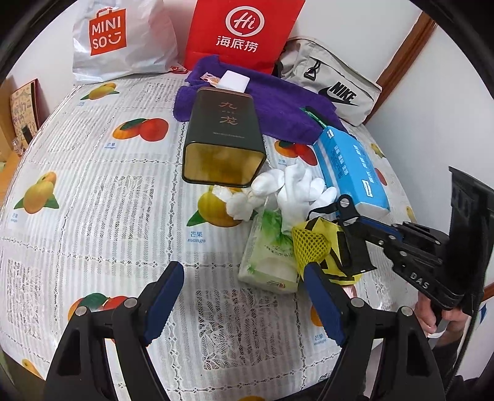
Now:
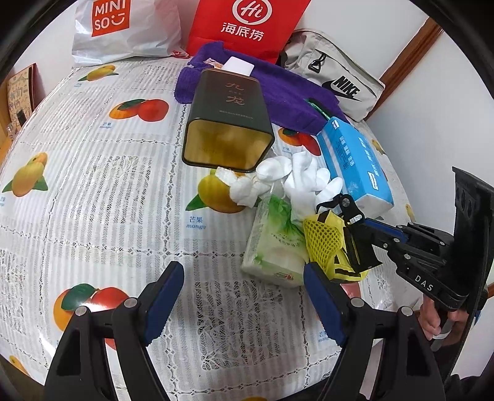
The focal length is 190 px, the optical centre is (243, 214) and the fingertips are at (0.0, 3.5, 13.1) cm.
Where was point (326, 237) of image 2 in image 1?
[312, 244]
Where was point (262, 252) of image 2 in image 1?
[256, 262]
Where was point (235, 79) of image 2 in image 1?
[229, 98]
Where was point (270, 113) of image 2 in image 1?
[262, 129]
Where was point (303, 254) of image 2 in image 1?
[294, 262]
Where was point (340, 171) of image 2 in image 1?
[335, 180]
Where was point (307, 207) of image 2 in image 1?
[297, 218]
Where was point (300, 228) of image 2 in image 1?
[291, 238]
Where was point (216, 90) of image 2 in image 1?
[210, 111]
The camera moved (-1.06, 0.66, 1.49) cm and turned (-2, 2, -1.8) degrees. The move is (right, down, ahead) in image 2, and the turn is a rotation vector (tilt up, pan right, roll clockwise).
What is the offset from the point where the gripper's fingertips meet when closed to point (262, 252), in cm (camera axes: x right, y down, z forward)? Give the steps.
Same point in image 1: (256, 262)
Lens distortion: small
With the camera's turn undone = (256, 262) rotated by (2, -2, 1.8) degrees = (248, 255)
Shift in x = 248 - 262 = -14 px
Pixels from centre = 248 - 243 = 5 px
Depth = (focal length × move right - pixels from centre × move ahead) / shift = (190 × (-1.06) - 5 × 1.49) / (-14) = (-201.4 - 7.45) / (-14) = -208.85 / (-14) = 14.9 cm
Right of the camera = (x - centre x) × depth / focal length = (262 - 243) × 14.9 / 190 = 1.5 cm
Down from the camera = (y - centre y) × depth / focal length = (252 - 214) × 14.9 / 190 = 3.0 cm
From the fingertips = (right, down, depth) - fingertips = (1.5, 3.0, 14.9) - (0.0, 3.5, 13.1) = (1.5, -0.5, 1.8) cm
Between the fingers? no
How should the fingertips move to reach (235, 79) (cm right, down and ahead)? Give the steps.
Same point in image 1: (229, 98)
Lens distortion: too large to triangulate
Estimated depth ≈ 18.3 cm
Right of the camera ≈ -1.0 cm
Down from the camera ≈ -15.9 cm
From the fingertips = (right, down, depth) - fingertips = (-1.0, -15.9, 18.3) - (0.0, 3.5, 13.1) = (-1.0, -19.4, 5.2) cm
Between the fingers? no
